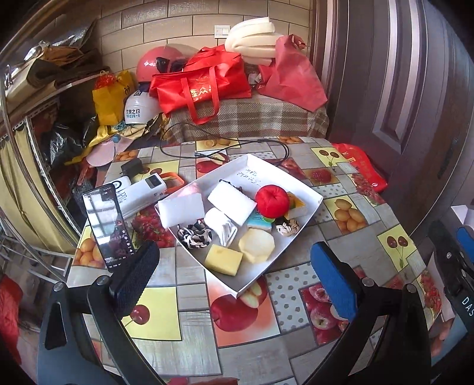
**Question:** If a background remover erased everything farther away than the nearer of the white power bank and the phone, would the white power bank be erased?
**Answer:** Yes.

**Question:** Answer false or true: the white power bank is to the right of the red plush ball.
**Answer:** False.

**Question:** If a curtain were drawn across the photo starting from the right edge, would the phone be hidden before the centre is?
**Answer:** No.

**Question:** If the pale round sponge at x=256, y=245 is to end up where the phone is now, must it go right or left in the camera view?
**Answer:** Left.

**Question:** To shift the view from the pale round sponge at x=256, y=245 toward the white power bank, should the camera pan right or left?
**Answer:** Left.

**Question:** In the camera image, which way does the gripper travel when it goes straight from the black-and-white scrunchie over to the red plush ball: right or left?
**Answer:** Right.

